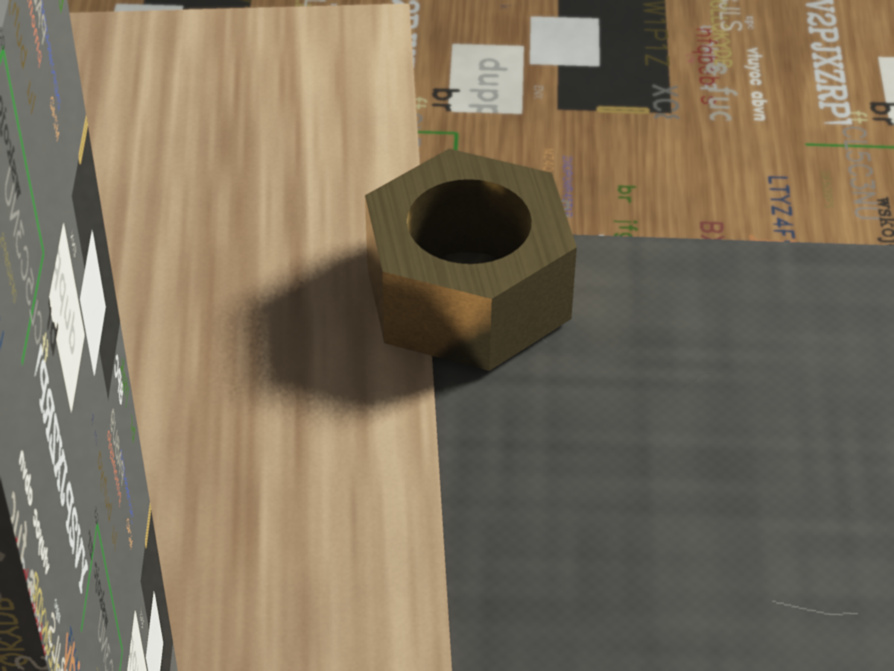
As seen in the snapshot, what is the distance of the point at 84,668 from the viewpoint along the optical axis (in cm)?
23.8

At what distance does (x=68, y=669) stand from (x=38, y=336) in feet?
0.14

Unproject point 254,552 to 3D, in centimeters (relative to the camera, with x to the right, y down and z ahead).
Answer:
(-3.5, 3.9, 35.6)

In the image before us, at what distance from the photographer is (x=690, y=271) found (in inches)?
16.12

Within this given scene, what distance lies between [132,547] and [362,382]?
0.372 ft

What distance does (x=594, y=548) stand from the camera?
0.36m

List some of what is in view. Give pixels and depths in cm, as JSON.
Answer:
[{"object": "nut", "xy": [471, 221], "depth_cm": 40.5}]

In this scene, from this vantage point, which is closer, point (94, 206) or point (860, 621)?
point (94, 206)

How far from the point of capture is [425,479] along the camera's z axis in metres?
0.37

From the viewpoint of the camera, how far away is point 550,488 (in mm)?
369

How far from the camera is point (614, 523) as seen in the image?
0.36m

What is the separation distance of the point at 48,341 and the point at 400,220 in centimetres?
17.7

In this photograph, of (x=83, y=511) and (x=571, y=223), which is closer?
(x=83, y=511)

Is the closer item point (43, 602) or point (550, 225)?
point (43, 602)

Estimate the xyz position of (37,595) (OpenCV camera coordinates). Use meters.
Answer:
(-0.044, 0.028, 0.210)

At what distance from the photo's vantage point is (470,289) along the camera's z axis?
0.38m

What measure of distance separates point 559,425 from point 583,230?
3.085 ft

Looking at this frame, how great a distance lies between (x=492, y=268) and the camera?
14.91 inches
